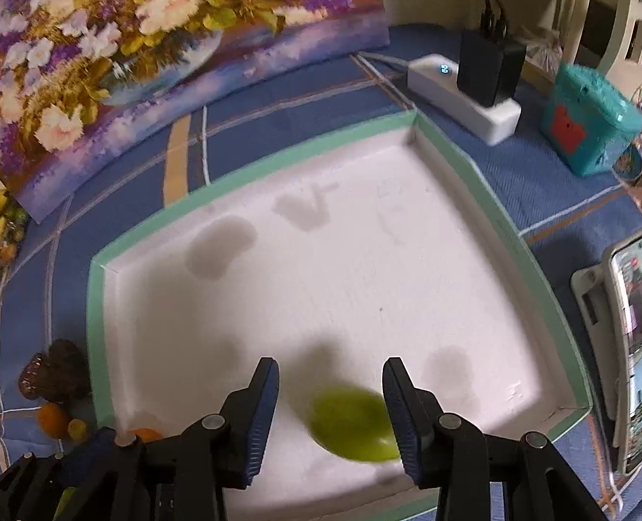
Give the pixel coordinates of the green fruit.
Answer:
(354, 425)

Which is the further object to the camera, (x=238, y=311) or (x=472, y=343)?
(x=238, y=311)

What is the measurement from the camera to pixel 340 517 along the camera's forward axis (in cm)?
11.8

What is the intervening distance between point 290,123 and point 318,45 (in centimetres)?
14.2

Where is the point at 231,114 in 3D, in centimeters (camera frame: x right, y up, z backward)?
(-9.8, 16.2, -29.2)

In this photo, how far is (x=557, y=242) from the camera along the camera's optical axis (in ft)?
0.555

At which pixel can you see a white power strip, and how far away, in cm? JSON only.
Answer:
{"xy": [460, 98], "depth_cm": 21.6}

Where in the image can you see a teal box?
[591,119]

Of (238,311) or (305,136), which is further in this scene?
(305,136)

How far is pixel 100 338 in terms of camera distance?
0.180 m

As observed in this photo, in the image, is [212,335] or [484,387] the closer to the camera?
[484,387]

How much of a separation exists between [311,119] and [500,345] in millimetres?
244

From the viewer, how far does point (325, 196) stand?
0.697 ft

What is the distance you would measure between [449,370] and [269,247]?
5.50 inches

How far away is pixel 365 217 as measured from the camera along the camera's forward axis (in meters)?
0.199

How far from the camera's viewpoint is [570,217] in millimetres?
174

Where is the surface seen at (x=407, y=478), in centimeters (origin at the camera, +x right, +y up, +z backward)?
(4.8, -11.9, -12.7)

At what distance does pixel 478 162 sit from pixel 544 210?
6.6cm

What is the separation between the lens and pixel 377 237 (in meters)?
0.191

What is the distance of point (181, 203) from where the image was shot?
20.3 cm
